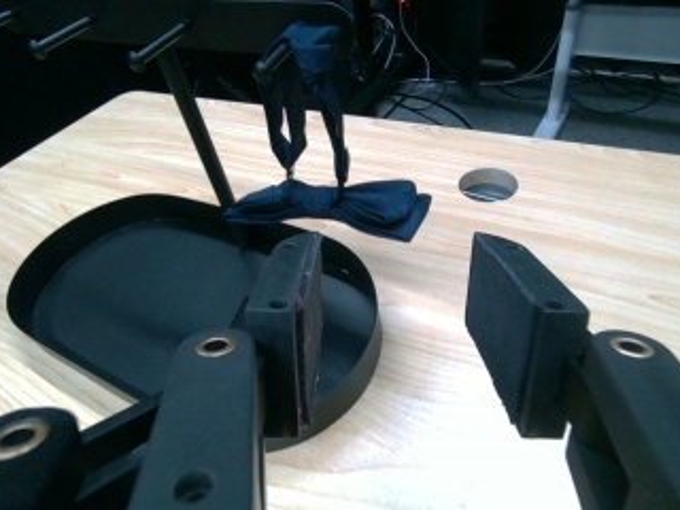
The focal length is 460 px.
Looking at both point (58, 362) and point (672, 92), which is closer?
point (58, 362)

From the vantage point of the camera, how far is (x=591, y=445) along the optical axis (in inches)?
2.60

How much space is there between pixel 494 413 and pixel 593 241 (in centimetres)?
15.9

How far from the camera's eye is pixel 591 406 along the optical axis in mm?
66

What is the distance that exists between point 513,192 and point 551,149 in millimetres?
62

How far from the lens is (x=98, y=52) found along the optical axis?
4.081ft

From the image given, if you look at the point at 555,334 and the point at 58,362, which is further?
the point at 58,362

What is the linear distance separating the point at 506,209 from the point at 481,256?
291 mm

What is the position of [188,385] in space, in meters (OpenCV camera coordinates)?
(-0.020, 0.017, 0.062)

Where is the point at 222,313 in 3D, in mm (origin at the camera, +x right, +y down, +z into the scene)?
(-84, 42, 334)

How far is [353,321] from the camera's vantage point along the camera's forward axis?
0.308 m

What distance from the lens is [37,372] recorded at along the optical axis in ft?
1.076

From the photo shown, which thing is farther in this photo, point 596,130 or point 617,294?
point 596,130

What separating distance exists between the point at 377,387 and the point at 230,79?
1502 mm

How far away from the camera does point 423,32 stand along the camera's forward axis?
181.1 centimetres

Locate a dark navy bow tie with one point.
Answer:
[334,202]

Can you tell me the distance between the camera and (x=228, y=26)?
22.6 centimetres

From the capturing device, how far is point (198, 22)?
0.759ft
